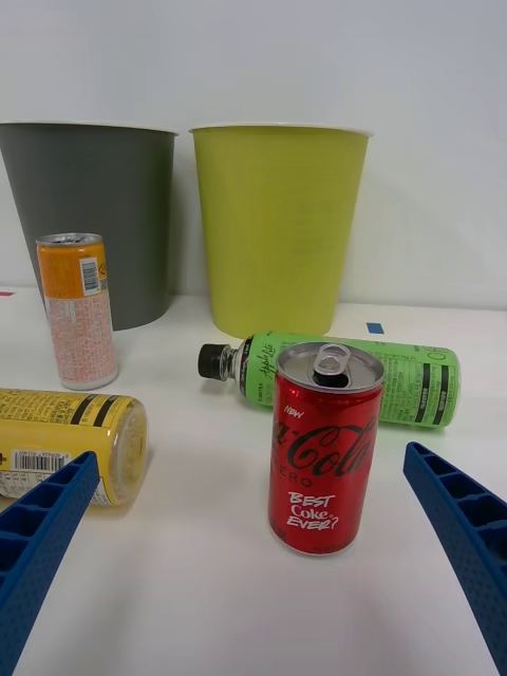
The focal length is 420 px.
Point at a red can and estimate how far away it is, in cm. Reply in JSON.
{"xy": [325, 446], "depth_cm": 18.9}
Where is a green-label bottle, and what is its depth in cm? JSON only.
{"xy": [407, 382], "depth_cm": 30.7}
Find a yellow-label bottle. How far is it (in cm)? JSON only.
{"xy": [70, 444], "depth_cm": 22.0}
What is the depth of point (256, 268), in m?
0.451
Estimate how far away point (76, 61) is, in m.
0.530
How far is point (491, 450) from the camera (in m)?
0.311
